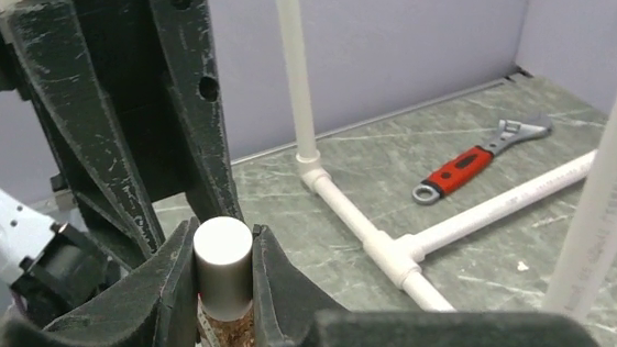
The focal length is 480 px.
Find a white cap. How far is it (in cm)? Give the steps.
Position in the image: (223, 234)
Endpoints: (223, 216), (223, 321)
Size in pixels = 321 - 216 = 105 px
Physical size ≈ 3.0 cm
Distance from the camera = focal length · physical size / size in pixels = 480 · 3.0 / 105 = 13.7 cm
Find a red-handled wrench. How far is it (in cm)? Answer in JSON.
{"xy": [456, 172], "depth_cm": 63.1}
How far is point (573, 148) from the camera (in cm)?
64.2
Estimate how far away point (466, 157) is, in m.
0.651
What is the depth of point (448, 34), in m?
0.782
